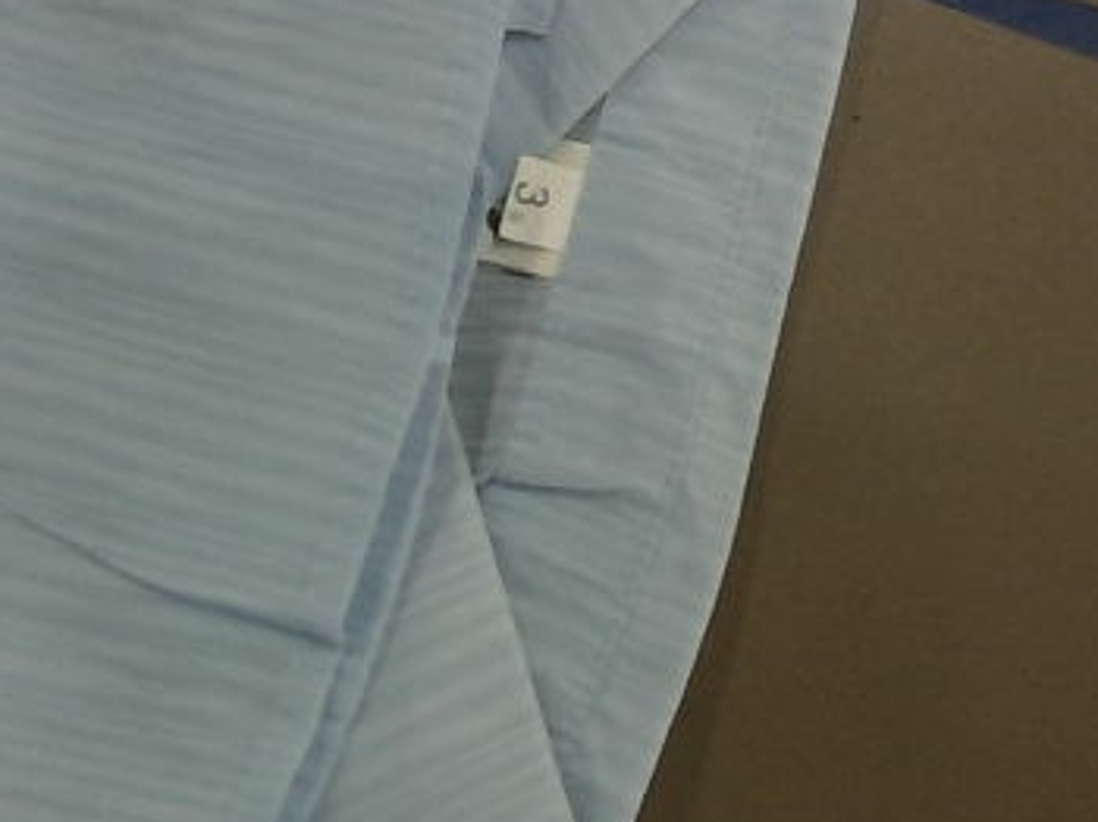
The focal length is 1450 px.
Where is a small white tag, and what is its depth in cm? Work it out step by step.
Location: (534, 218)
Opposite edges: (517, 271), (553, 151)
Span in pixels = sqrt((553 - 517)**2 + (271 - 151)**2) = 125 px
True span ~ 2.2 cm
Distance = focal length * true span / span in pixels = 1450 * 2.2 / 125 = 25.5 cm
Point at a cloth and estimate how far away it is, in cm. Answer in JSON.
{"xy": [105, 575], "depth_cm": 24.0}
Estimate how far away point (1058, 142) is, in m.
0.265
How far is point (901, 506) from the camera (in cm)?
25.4
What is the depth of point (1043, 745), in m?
0.251
